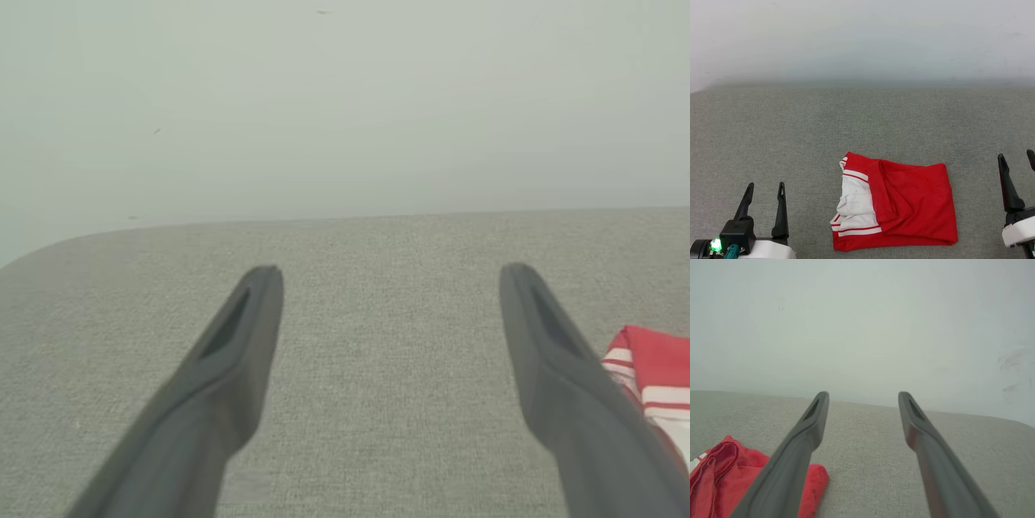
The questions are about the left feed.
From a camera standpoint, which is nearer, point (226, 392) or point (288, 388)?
point (226, 392)

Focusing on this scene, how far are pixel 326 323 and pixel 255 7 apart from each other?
1.291 ft

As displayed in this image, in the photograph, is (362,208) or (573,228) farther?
(362,208)

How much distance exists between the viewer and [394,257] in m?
0.419

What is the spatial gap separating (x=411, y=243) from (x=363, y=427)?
20.0cm

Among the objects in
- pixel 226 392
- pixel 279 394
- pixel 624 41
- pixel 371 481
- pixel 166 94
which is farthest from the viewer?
pixel 166 94

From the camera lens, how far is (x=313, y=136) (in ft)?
2.121

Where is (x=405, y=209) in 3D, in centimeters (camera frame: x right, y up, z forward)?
(7.6, 6.1, 67.4)

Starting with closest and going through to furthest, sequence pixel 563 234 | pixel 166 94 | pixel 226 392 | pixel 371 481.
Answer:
pixel 226 392 < pixel 371 481 < pixel 563 234 < pixel 166 94

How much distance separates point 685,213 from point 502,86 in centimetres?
24.1

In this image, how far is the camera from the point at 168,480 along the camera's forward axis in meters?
0.069

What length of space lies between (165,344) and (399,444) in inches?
6.63

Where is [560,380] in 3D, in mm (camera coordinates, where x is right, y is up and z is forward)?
(30, -17, 75)

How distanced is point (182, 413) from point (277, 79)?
589mm

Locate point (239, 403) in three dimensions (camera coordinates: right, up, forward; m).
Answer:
(-0.015, -0.021, 0.084)

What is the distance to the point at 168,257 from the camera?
472mm

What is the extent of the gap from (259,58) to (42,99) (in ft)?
0.884

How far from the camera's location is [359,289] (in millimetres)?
382

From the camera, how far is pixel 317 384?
0.303 metres

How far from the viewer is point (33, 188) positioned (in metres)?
0.744

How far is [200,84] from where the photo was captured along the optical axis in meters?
0.637

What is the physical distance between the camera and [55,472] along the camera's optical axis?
0.279 m

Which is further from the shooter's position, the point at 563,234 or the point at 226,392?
the point at 563,234
